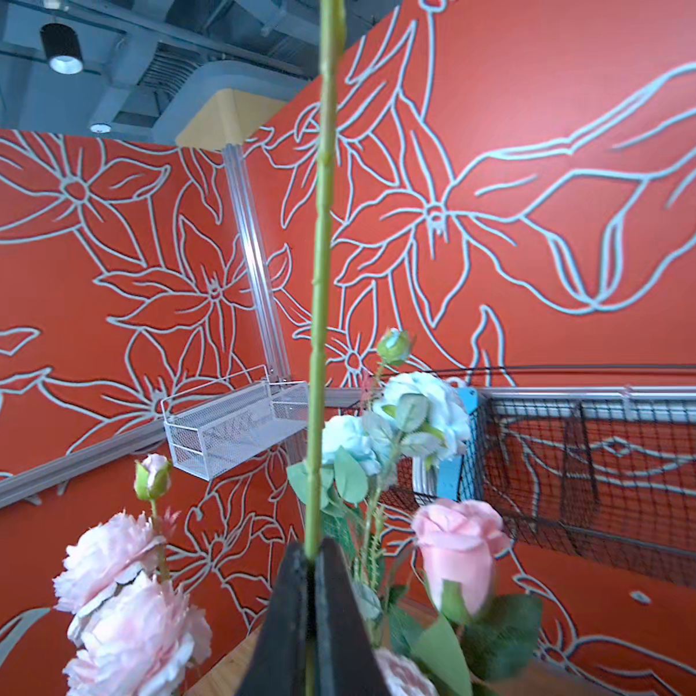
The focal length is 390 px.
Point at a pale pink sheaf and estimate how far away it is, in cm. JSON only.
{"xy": [461, 537], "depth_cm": 21.5}
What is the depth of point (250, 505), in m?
0.862
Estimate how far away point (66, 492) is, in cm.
63.4
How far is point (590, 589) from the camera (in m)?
0.544
